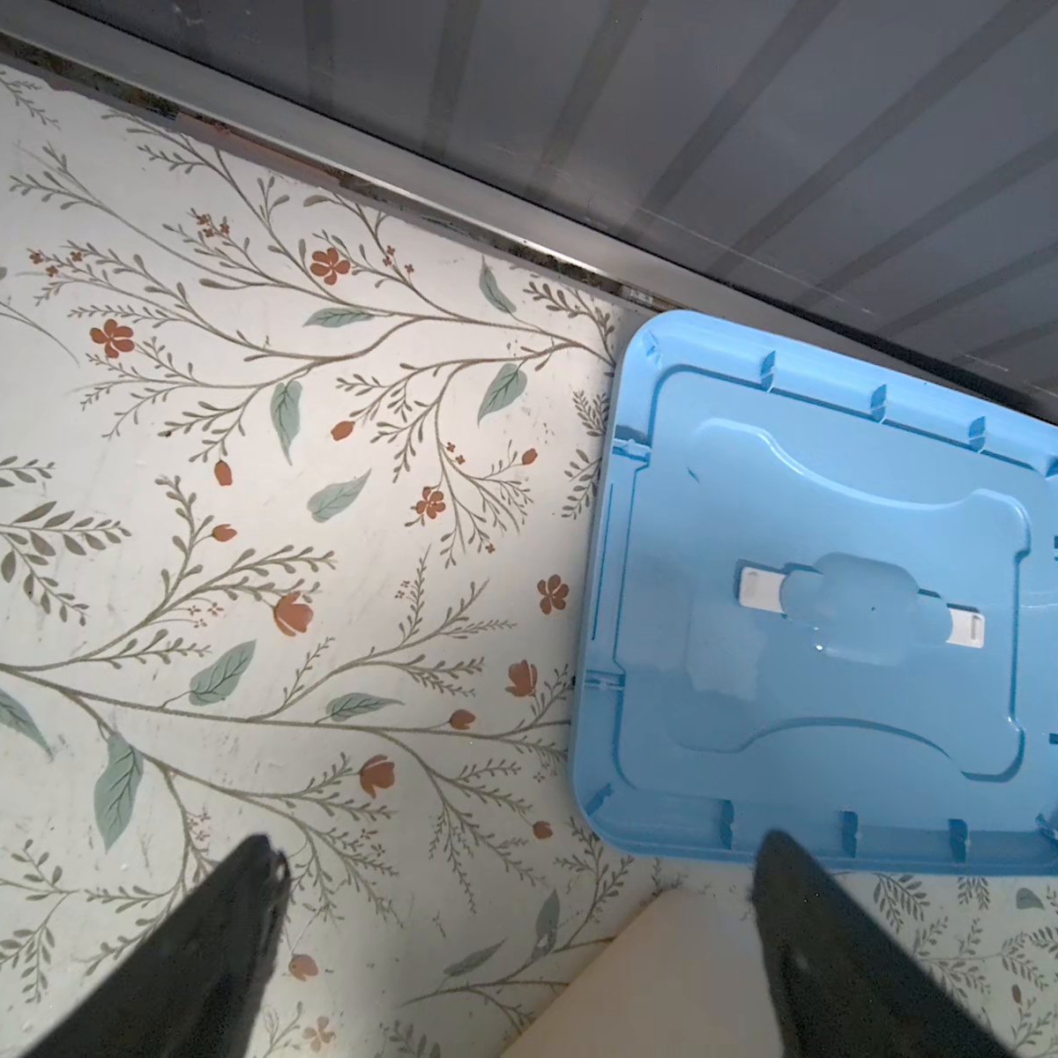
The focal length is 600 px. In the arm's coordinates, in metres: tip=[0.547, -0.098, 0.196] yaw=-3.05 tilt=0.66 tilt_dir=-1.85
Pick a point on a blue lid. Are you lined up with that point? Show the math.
Blue lid: pixel (845, 666)
Where the gripper would land if it went straight down: (401, 710)
Offset right in the image ≈ 0.236 m
Offset up in the image ≈ 0.012 m
Image right, in the arm's axes = (cos(yaw), sin(yaw)) = (cos(-3.05), sin(-3.05)) = (-0.996, -0.091)
Image up, in the arm's axes = (-sin(yaw), cos(yaw)) = (0.091, -0.996)
Move = offset right × image right + offset up × image up = 0.236 × (-0.996, -0.091) + 0.012 × (0.091, -0.996) = (-0.234, -0.033) m
New position = tip + move = (0.547, -0.098) + (-0.234, -0.033) = (0.313, -0.131) m
Distance to move = √((-0.234)² + (-0.033)²) = 0.236 m
Lined up (within 0.02 m)? 0.236 ≥ 0.02, so no
